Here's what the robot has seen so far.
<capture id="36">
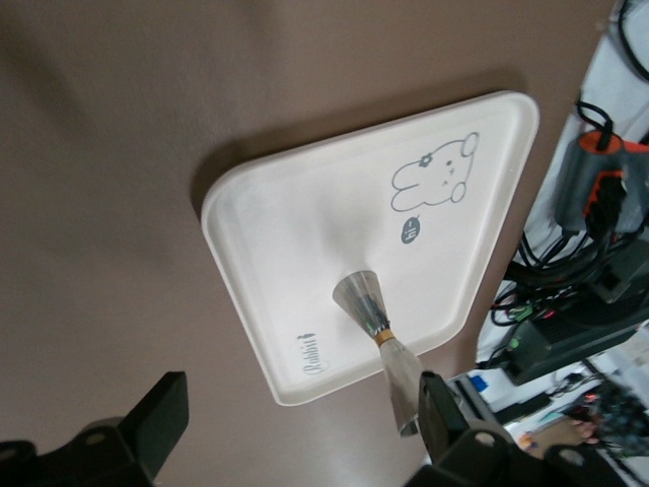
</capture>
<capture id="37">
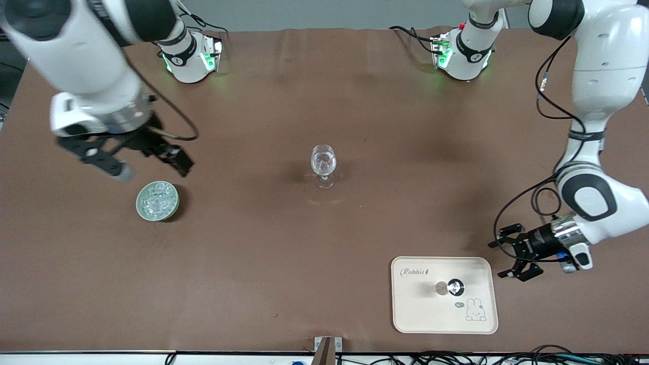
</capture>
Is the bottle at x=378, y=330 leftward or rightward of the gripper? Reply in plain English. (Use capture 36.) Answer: Hmm, right.
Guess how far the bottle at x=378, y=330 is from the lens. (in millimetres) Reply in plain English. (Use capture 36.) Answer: Approximately 287 mm.
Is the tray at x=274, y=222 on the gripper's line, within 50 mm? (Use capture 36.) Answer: nope
